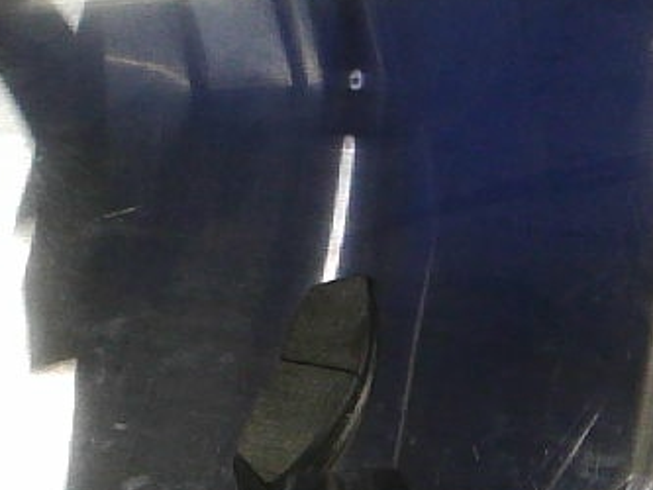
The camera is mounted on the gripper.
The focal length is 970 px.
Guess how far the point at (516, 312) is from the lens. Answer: Looks like 15.2 inches.
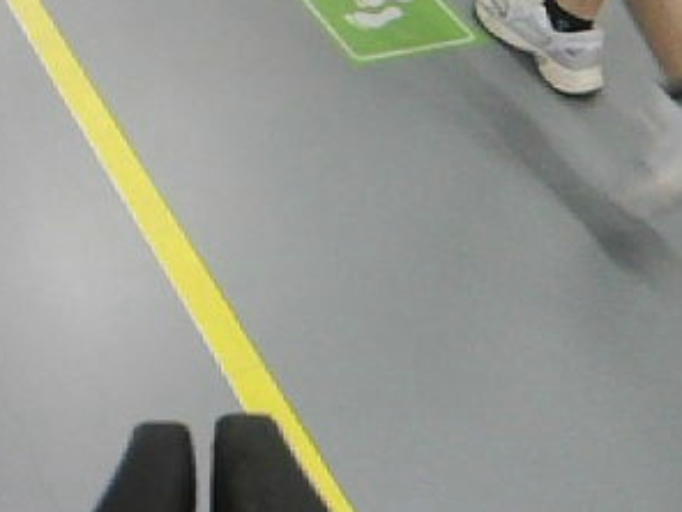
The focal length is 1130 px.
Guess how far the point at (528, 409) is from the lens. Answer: Looks like 58.0 inches.
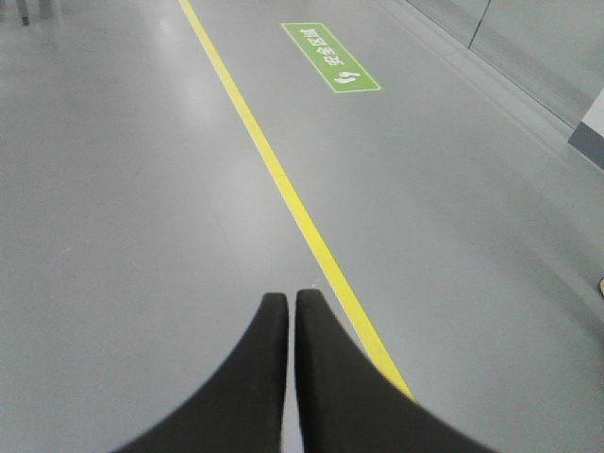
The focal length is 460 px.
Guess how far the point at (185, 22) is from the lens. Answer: Looks like 99.4 inches.
